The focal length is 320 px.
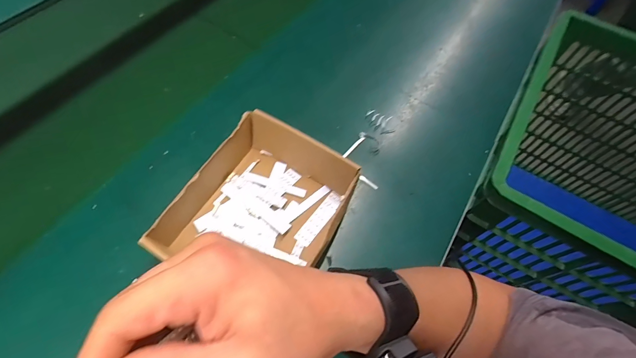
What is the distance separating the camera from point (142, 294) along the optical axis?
0.133 m

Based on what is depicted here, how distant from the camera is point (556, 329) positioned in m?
0.239

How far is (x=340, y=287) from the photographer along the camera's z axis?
180mm

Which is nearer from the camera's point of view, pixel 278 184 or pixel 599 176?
pixel 278 184

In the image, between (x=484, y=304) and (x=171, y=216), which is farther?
(x=171, y=216)

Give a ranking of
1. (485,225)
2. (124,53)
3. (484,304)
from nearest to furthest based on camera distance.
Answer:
1. (484,304)
2. (485,225)
3. (124,53)

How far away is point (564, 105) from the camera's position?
28.40 inches

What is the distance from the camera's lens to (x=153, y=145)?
0.470 m

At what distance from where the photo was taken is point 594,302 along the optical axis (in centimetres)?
47.5

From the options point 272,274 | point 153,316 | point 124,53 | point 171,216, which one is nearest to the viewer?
point 153,316

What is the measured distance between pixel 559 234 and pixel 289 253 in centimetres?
33.4

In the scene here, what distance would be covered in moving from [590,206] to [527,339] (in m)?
0.809

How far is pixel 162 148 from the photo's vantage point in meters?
0.468

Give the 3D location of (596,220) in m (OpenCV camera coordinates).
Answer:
(0.741, 0.110, 0.837)

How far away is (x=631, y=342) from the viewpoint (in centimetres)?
21.5

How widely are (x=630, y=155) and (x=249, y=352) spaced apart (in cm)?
92.0

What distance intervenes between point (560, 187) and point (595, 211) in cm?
10.4

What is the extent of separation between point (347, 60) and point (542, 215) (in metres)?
0.479

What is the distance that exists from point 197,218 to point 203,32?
38.5 cm

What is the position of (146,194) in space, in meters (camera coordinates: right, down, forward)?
(-0.238, 0.021, 0.437)

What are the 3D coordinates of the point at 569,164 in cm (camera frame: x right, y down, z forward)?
(63.7, -3.8, 80.0)

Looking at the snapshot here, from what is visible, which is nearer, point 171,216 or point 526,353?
point 526,353

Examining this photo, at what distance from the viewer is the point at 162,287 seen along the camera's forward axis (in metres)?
0.134
